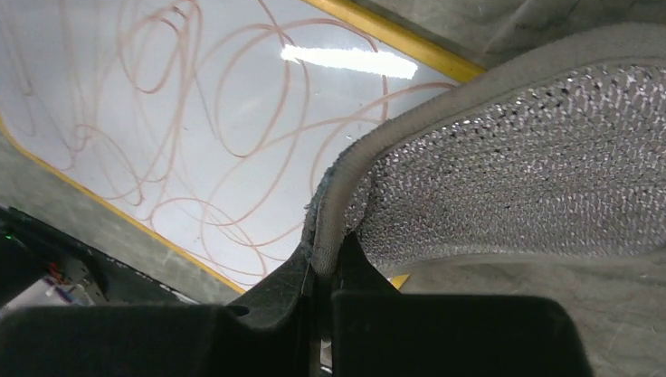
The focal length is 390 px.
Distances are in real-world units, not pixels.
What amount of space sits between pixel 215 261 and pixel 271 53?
0.17 meters

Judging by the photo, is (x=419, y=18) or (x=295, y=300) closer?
(x=295, y=300)

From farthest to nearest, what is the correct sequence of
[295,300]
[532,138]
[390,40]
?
[390,40] > [532,138] > [295,300]

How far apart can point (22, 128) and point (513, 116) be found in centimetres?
33.4

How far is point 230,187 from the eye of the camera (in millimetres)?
213

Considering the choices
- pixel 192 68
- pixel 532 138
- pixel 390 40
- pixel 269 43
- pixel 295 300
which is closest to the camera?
pixel 295 300

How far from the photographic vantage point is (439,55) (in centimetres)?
12.2

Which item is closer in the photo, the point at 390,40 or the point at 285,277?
the point at 285,277

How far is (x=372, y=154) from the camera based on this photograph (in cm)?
10.8

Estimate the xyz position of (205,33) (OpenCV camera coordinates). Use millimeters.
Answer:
(-51, -62, 160)

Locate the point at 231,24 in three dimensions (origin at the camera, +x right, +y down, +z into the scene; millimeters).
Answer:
(-39, -63, 152)

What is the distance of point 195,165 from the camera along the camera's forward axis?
21.5 cm

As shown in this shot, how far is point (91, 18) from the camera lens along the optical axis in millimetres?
185

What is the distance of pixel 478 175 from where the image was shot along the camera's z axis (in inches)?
4.50

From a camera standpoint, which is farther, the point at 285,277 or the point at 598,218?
the point at 598,218

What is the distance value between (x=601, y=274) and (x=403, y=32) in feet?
0.38

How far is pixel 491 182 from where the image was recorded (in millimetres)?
115

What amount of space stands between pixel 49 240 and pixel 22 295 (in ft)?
0.37

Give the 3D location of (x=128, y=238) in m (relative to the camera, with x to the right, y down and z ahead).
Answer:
(-0.167, 0.040, 0.325)

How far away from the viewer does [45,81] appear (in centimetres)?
23.7

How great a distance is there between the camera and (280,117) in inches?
6.58

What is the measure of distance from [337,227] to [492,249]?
6.3 cm

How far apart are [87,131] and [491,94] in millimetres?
244
